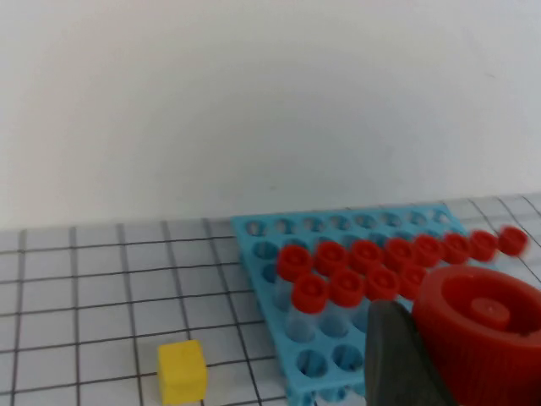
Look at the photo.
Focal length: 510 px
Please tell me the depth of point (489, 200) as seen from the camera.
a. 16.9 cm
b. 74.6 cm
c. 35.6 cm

b. 74.6 cm

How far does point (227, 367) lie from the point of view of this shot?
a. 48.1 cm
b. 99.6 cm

a. 48.1 cm

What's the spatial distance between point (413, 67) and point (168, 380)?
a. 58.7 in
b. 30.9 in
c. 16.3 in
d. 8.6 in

c. 16.3 in

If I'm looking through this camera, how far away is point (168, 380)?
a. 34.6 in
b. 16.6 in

b. 16.6 in

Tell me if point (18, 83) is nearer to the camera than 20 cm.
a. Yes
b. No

b. No

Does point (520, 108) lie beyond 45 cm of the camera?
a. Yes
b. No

a. Yes

